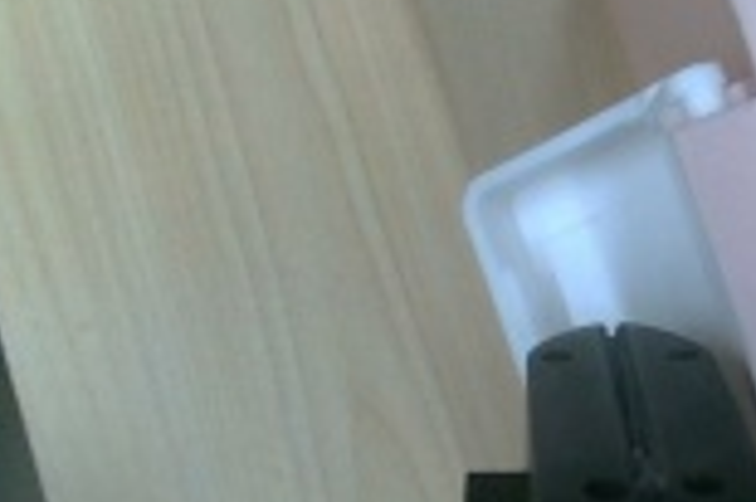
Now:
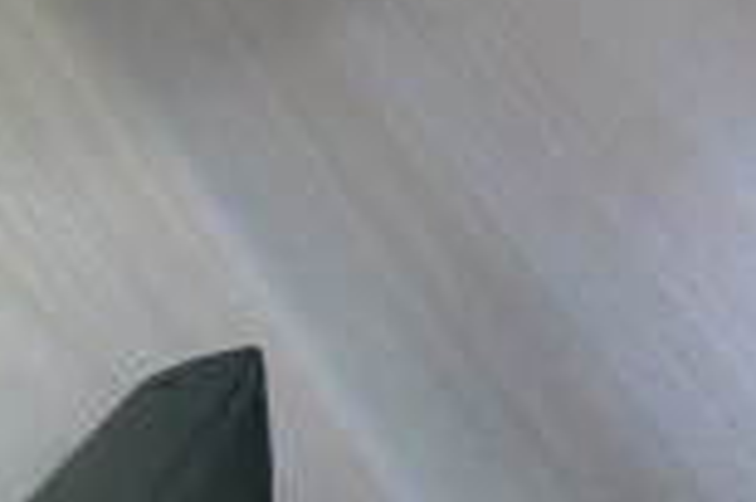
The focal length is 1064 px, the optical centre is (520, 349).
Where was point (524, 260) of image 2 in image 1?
out of view
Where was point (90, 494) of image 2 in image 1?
on the gripper
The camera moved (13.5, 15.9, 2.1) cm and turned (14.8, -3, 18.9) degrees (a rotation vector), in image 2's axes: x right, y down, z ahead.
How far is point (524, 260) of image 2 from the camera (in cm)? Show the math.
Same point in image 1: out of view, so can't triangulate
Depth by eye: about 14.0 cm
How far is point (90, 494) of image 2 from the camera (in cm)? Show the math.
Same point in image 1: it moves with the camera, so can't triangulate
Depth by eye: about 7.3 cm
